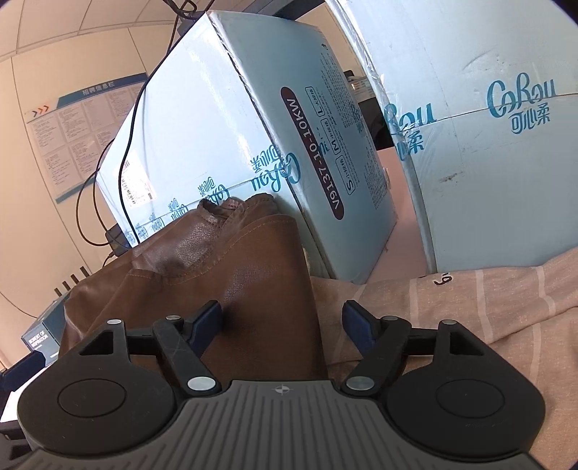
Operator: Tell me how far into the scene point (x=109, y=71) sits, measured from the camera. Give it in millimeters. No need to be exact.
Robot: It's about 1592 millimetres away.
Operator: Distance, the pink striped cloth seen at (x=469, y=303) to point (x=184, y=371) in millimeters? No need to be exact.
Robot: Best guess: 153 millimetres.
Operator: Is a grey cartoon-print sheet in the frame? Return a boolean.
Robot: False
